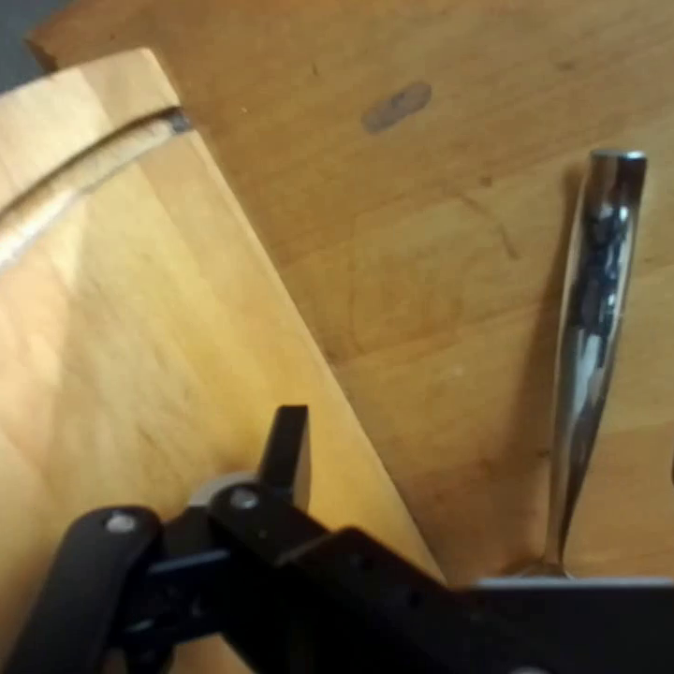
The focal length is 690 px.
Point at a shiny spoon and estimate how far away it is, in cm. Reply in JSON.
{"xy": [589, 346], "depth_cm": 19.0}
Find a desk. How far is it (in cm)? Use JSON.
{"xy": [420, 234], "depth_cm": 19.6}
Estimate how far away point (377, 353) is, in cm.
21.9
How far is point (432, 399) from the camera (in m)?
0.22
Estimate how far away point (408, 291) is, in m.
0.21
